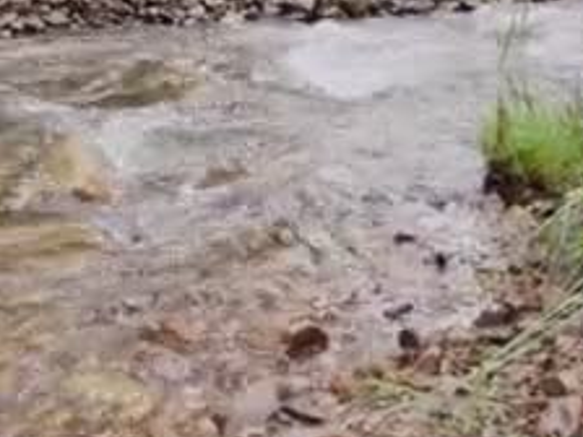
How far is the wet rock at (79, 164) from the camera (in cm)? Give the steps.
Edge pixels: (35, 171), (111, 171)
Actual size ≈ 21.8 cm
Size in pixels = 111 − 35 = 76 px
Focal length ≈ 1230 px
Depth = focal length × actual size / size in pixels = 1230 × 21.8 / 76 = 352.8 cm
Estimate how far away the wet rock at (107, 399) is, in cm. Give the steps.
Edge pixels: (69, 392), (156, 399)
Actual size ≈ 15.5 cm
Size in pixels = √((156 − 69)² + (399 − 392)²) = 87 px
Depth = focal length × actual size / size in pixels = 1230 × 15.5 / 87 = 219.1 cm
